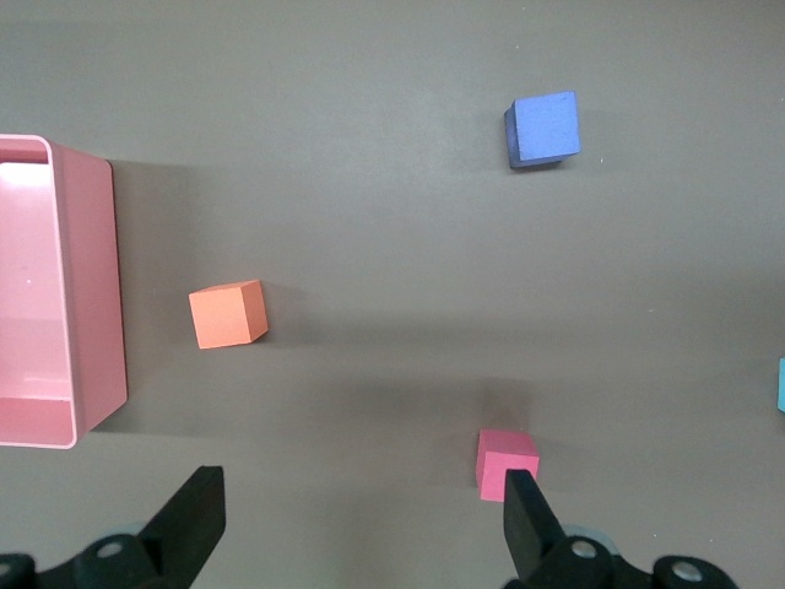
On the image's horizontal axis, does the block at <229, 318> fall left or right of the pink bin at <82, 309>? right
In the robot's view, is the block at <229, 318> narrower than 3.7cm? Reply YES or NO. NO.
